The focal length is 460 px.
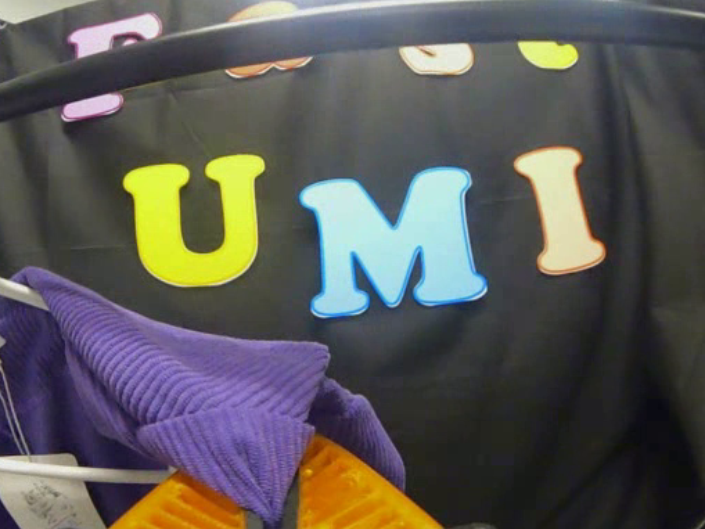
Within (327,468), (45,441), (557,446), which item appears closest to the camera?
(327,468)

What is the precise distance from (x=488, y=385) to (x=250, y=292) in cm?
51.2

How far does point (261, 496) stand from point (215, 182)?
0.869 m

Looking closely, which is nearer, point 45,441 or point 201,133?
point 45,441

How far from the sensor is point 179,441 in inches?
3.86

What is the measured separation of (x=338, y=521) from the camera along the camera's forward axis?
8.9 cm

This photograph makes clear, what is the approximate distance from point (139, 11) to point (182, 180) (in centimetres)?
57.1

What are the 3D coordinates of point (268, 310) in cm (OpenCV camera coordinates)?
(-15.9, 10.3, 84.0)

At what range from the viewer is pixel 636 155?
84.9 cm

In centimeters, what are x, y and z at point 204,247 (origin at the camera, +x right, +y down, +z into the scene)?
(-29.9, -3.7, 86.7)

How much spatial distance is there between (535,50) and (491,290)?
651 millimetres

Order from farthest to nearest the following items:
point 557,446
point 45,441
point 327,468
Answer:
point 557,446
point 45,441
point 327,468

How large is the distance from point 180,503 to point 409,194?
0.815 metres

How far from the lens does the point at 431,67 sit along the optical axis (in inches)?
35.10

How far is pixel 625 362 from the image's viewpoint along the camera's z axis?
832 millimetres

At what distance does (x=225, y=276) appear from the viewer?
33.71 inches

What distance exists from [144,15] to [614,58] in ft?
4.006

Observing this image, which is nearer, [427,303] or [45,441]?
[45,441]

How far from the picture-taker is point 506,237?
0.850 m

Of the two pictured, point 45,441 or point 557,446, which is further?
point 557,446

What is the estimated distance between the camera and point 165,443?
0.098 meters

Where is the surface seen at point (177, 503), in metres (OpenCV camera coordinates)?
(-0.040, 0.070, 0.091)

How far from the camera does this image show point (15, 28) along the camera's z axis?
85.4 cm
